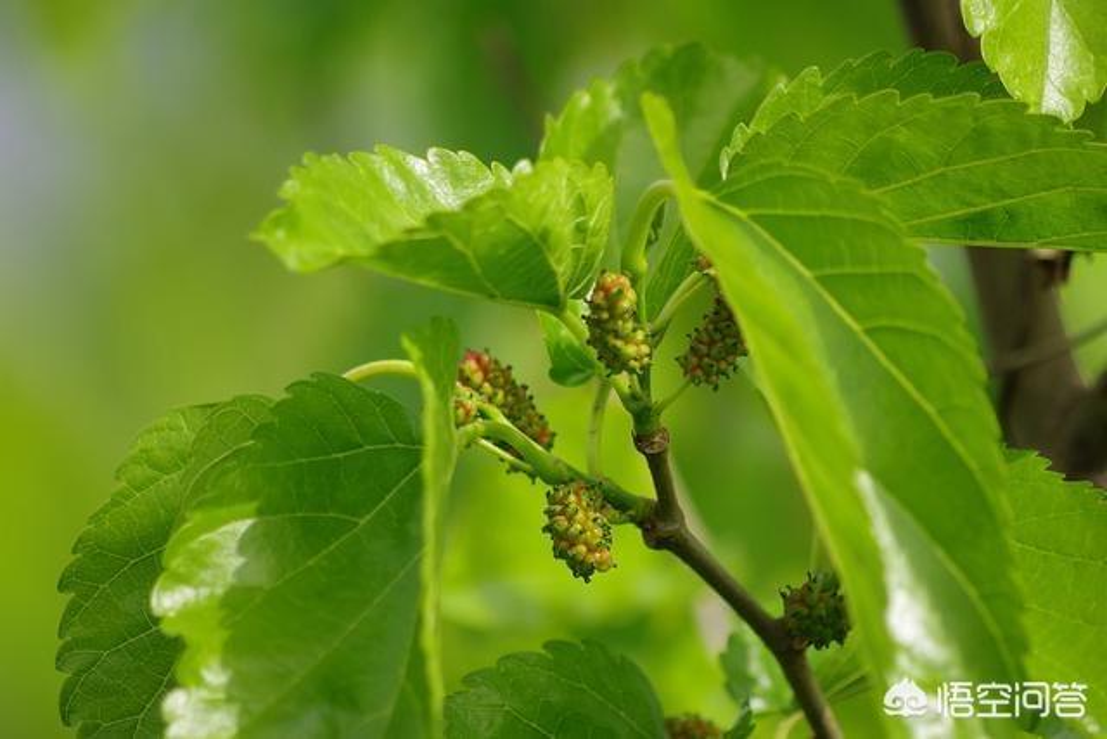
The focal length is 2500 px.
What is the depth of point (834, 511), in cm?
35.8
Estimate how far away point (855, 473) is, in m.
0.362
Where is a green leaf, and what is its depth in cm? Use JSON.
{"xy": [447, 224], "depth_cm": 37.9}
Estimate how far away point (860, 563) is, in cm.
35.9
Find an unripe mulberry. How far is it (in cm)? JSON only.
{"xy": [616, 324], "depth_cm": 40.8}
